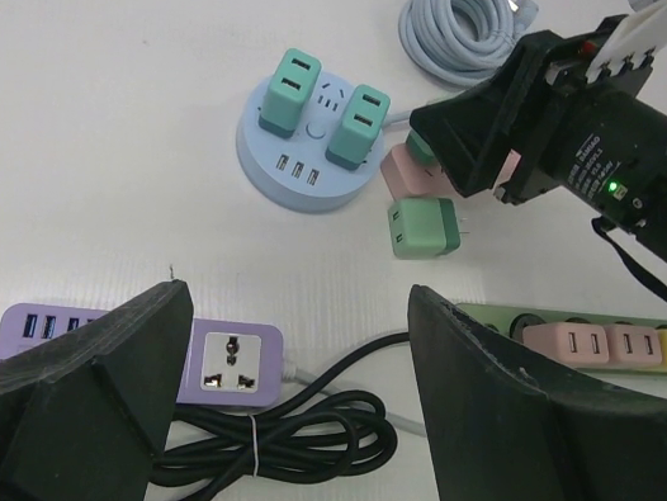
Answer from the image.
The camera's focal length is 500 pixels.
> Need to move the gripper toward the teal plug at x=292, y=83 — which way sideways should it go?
Left.
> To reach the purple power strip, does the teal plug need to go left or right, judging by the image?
Left.
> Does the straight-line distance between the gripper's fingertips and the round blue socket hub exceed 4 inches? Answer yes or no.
Yes.
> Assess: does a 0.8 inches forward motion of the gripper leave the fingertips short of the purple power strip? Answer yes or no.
Yes.
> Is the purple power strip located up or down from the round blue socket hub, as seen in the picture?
Down.
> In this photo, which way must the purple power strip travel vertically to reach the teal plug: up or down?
Up.
